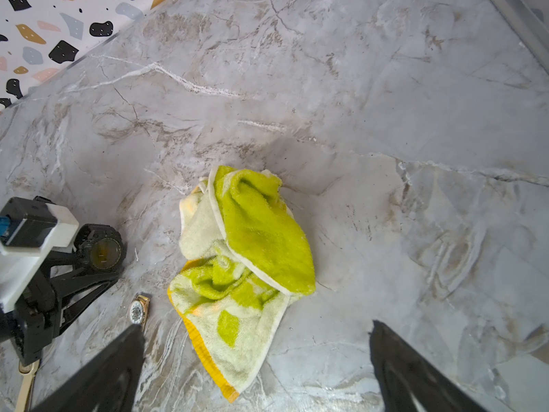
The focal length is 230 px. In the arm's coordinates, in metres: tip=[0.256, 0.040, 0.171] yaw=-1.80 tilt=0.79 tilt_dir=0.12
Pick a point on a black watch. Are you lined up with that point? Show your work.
Black watch: at (105, 250)
Going straight down, the gripper lands at: (308, 298)
Error right in the image ≈ -0.252 m
Error up in the image ≈ 0.048 m
Image right, in the arm's axes = (cos(yaw), sin(yaw)) = (cos(-1.80), sin(-1.80)) = (-0.227, -0.974)
Image up, in the arm's axes = (-sin(yaw), cos(yaw)) = (0.974, -0.227)
Move = error right × image right + error up × image up = -0.252 × (-0.227, -0.974) + 0.048 × (0.974, -0.227) = (0.104, 0.235) m
Target = tip + move = (0.256, 0.040) + (0.104, 0.235) = (0.360, 0.275) m
Distance to move = √(0.104² + 0.235²) = 0.257 m
Lined up (within 0.02 m)? 0.257 ≥ 0.02, so no
